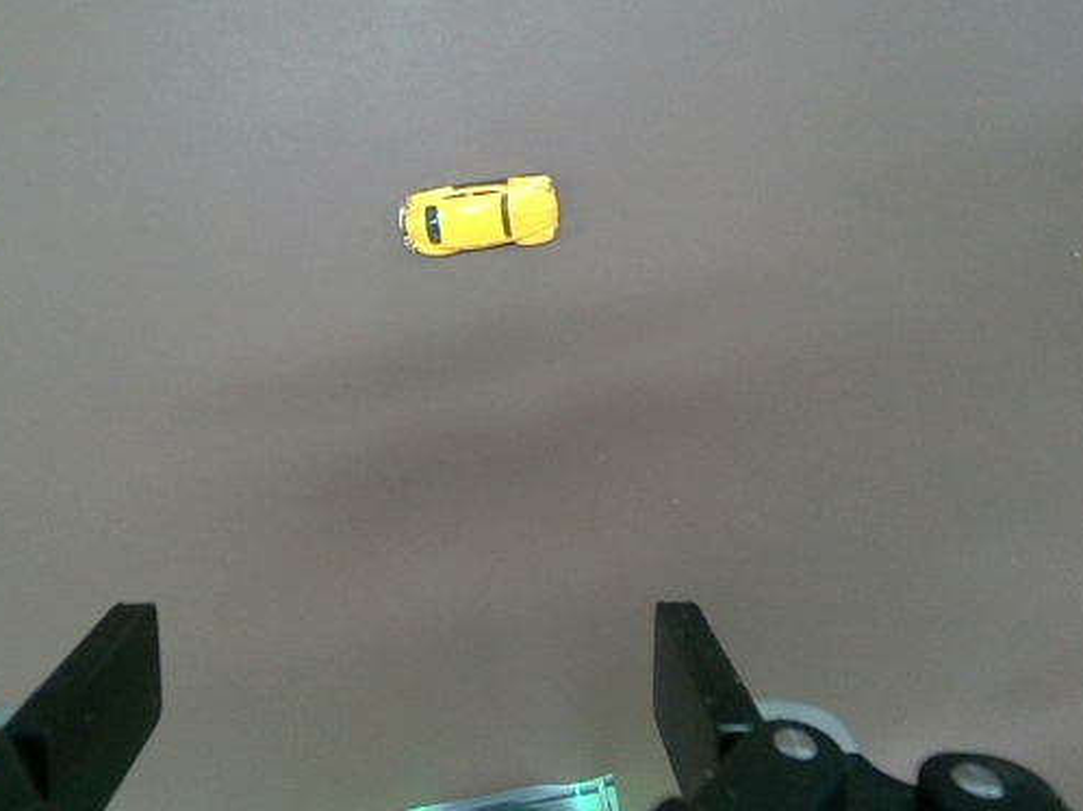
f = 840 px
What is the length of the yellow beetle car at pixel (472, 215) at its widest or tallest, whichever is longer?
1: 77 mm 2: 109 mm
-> 2: 109 mm
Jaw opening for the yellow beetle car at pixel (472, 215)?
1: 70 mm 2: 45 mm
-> 2: 45 mm
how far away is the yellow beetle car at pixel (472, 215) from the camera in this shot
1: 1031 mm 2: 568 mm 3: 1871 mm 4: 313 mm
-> 2: 568 mm
